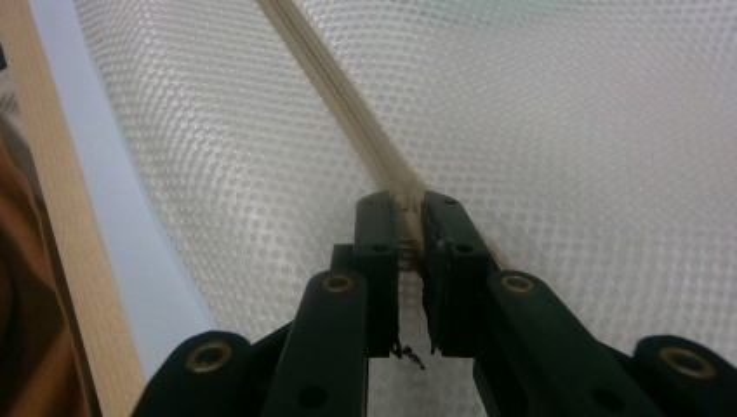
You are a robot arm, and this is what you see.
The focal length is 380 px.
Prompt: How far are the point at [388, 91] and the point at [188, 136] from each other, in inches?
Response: The vector from the point at [388, 91] to the point at [188, 136] has a length of 2.8 inches.

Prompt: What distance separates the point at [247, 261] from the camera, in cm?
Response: The estimated depth of the point at [247, 261] from the camera is 10.4 centimetres.

